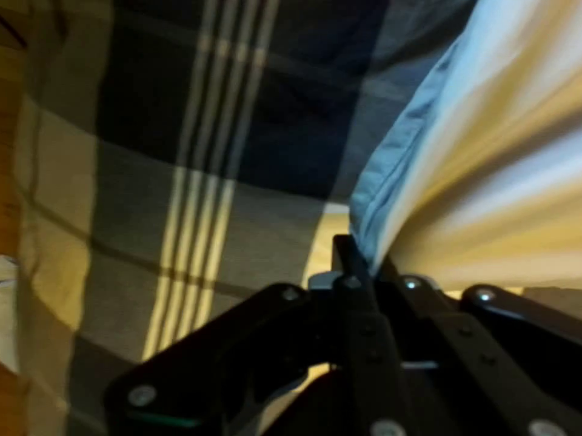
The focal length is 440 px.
From the lens, pixel (139, 266) is about 0.310 metres away.
Pixel (133, 23) is at a depth of 0.259 metres.
Pixel (93, 179) sits 0.301 metres from the camera.
The straight-line distance between pixel (93, 179) and pixel (133, 23) is 0.107 metres.
The z-distance from the camera to pixel (240, 49) is 0.255 metres.
